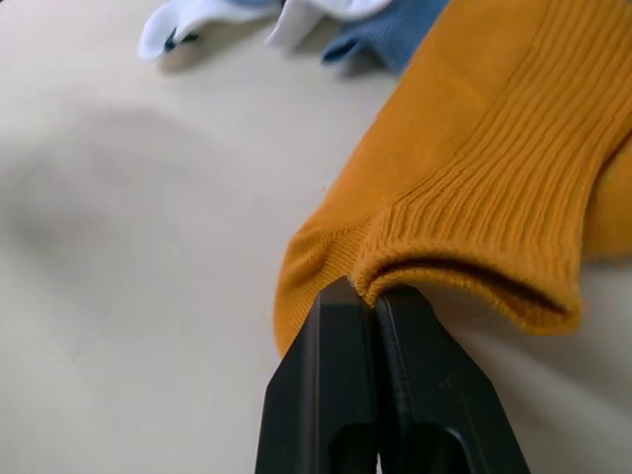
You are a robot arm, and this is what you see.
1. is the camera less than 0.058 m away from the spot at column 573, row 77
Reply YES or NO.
NO
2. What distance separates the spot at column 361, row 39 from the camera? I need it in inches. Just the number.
7.5
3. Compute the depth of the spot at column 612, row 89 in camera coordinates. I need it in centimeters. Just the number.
11.8
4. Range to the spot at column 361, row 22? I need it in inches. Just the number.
7.6
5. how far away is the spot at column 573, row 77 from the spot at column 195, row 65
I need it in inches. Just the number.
8.1
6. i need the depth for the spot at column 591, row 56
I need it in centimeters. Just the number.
12.3
